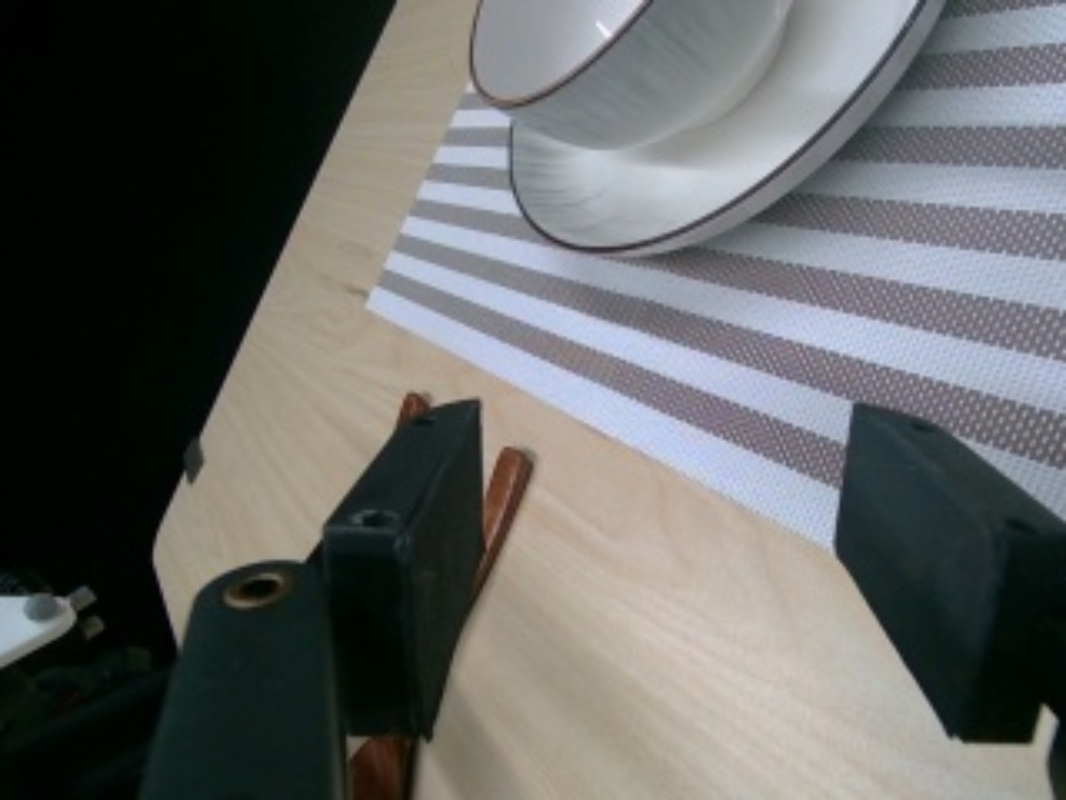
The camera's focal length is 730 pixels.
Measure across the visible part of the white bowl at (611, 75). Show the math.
Physical span ≈ 9.3 cm
Edges: (471, 75), (761, 75)
Apparent span = 761 - 471 = 290 px
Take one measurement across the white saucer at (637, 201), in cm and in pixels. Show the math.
Physical span ≈ 13.8 cm
Edges: (528, 217), (922, 46)
Apparent span = sqrt((922 - 528)^2 + (217 - 46)^2) = 430 px
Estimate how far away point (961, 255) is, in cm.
18.2
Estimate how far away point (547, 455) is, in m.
0.27
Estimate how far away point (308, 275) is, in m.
0.52
